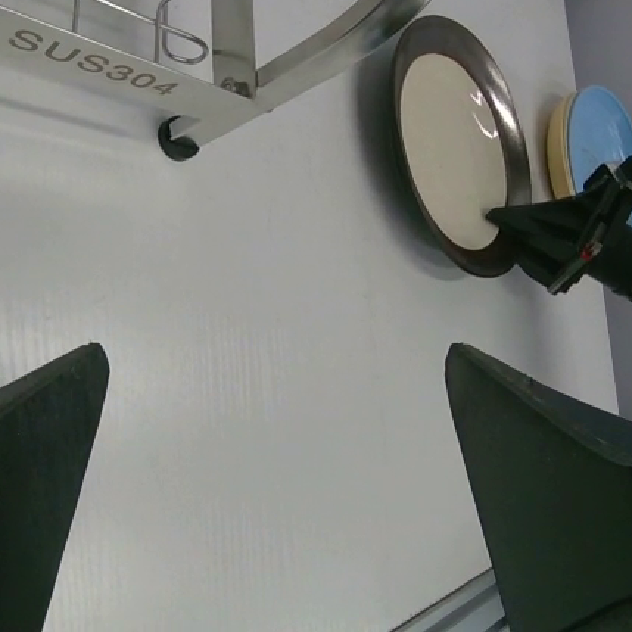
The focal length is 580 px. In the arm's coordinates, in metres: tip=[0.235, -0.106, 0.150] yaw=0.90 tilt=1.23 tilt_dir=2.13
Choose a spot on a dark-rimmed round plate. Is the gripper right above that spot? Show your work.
Dark-rimmed round plate: pixel (432, 34)
Spot straight below the gripper: (55, 375)
Offset right in the picture ≈ 0.278 m
Offset up in the picture ≈ 0.290 m
Picture right, in the arm's axes = (cos(yaw), sin(yaw)) = (cos(0.90), sin(0.90)) = (0.622, 0.783)
Picture up, in the arm's axes = (-sin(yaw), cos(yaw)) = (-0.783, 0.622)
Move = offset right * picture right + offset up * picture up = 0.278 * (0.622, 0.783) + 0.290 * (-0.783, 0.622) = (-0.054, 0.398) m
Target = tip + move = (0.235, -0.106) + (-0.054, 0.398) = (0.181, 0.292) m
Distance to move = sqrt((-0.054)^2 + 0.398^2) = 0.402 m
Lined up (within 0.02 m)? 0.402 >= 0.02, so no
